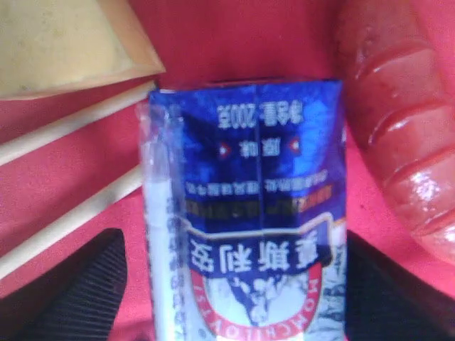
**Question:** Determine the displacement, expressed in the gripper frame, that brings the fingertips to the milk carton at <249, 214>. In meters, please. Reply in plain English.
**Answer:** Getting the fingertips onto the milk carton at <249, 214> requires moving 0.004 meters right, 0.033 meters up and 0.030 meters back.

